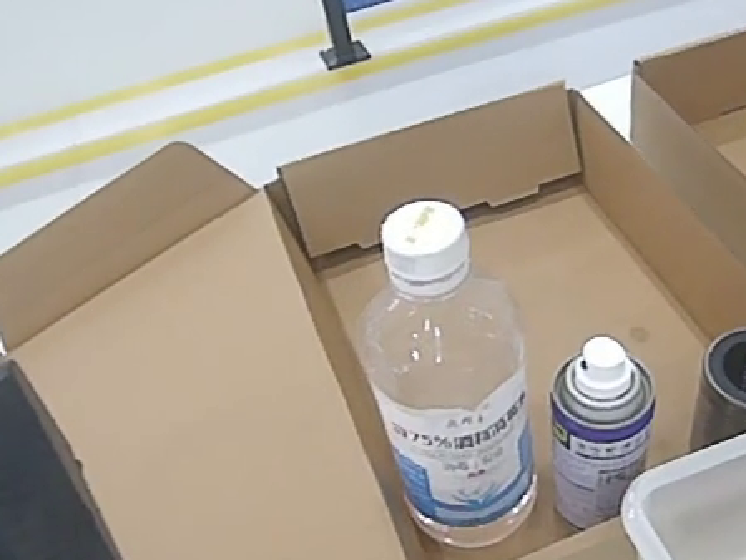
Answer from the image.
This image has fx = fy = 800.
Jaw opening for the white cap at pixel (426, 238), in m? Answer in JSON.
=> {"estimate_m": 0.030}
